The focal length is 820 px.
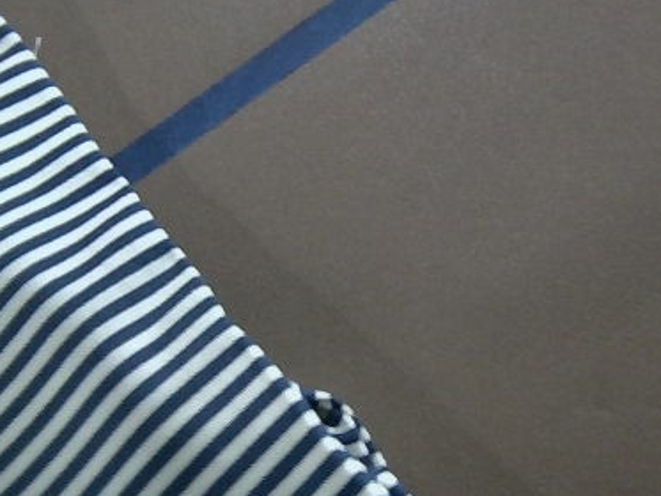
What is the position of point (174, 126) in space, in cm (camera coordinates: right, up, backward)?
(-3.9, 3.0, -21.0)

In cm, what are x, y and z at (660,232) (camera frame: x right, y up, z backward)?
(7.2, 0.3, -17.3)

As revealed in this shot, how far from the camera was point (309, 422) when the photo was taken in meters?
0.163

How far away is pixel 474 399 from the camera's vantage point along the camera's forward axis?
17.4 centimetres

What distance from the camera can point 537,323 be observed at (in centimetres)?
17.5

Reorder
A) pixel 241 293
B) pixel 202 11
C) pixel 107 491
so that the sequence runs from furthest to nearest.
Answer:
1. pixel 202 11
2. pixel 241 293
3. pixel 107 491

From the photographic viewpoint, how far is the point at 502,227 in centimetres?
18.2

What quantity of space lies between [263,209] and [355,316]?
35mm

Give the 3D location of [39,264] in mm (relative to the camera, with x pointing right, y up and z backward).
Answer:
(-62, -4, -183)

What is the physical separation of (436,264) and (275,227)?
0.040m

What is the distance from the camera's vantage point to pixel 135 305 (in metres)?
0.179

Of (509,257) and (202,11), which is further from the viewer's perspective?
(202,11)

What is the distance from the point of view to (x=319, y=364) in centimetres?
18.4

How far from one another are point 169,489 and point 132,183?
79 millimetres

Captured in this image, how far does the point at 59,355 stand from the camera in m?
0.175

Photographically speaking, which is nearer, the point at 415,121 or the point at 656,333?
the point at 656,333

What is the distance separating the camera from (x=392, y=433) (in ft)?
0.577

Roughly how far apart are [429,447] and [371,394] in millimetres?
17

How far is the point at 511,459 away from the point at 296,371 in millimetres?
51

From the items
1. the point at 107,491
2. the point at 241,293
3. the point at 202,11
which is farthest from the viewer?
the point at 202,11

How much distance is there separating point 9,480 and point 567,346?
0.389 feet

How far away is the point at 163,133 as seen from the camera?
0.210 meters

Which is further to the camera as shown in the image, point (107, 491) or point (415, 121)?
point (415, 121)
